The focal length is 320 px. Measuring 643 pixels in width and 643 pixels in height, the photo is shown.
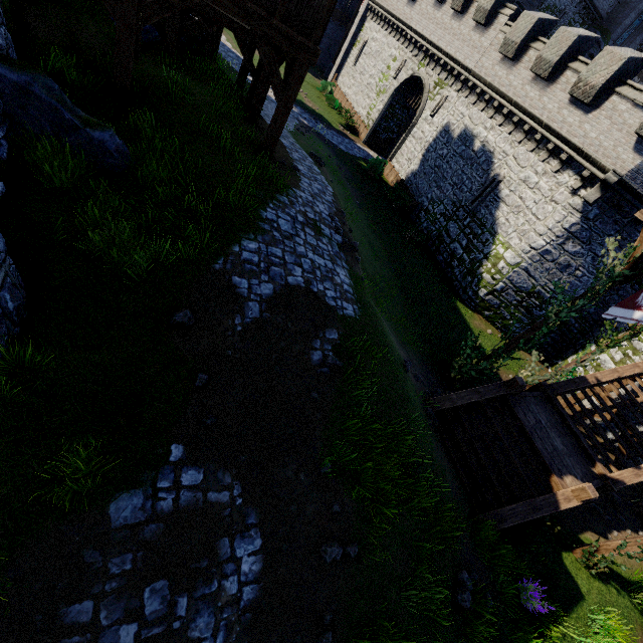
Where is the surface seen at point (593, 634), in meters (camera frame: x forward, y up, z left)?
(7.49, -7.29, -6.33)

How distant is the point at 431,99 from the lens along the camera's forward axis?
76.6ft

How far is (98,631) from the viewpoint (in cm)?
384

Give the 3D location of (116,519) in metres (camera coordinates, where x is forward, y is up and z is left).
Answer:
(4.22, -2.60, 2.70)

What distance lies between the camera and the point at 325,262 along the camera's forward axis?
8.35m

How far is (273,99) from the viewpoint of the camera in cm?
2433

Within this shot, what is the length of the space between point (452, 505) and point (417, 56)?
31.0 m

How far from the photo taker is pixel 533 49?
55.5ft

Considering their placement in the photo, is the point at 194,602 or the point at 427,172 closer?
the point at 194,602

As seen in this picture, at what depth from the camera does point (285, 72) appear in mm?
9039

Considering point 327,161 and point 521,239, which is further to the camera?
point 327,161

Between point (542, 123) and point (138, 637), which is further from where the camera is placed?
point (542, 123)

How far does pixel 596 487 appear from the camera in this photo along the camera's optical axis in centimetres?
972

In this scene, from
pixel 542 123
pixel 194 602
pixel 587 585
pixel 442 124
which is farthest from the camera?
pixel 442 124

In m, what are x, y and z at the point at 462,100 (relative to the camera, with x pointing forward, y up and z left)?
(21.02, 14.42, -9.23)

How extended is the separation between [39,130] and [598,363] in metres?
22.8

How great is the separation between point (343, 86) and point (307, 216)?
3406 centimetres

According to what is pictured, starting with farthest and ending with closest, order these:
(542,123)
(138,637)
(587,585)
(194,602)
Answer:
(542,123) → (587,585) → (194,602) → (138,637)

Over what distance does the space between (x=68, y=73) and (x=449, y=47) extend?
957 inches

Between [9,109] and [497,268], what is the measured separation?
19.2 meters

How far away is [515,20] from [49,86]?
24.6 m

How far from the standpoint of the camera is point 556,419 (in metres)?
10.5

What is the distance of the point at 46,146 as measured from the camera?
212 inches
